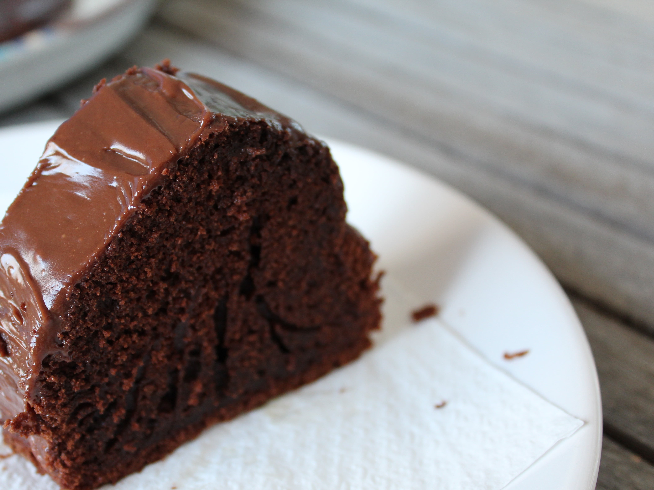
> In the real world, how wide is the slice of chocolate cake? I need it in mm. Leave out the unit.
95
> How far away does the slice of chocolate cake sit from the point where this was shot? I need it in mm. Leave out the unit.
208
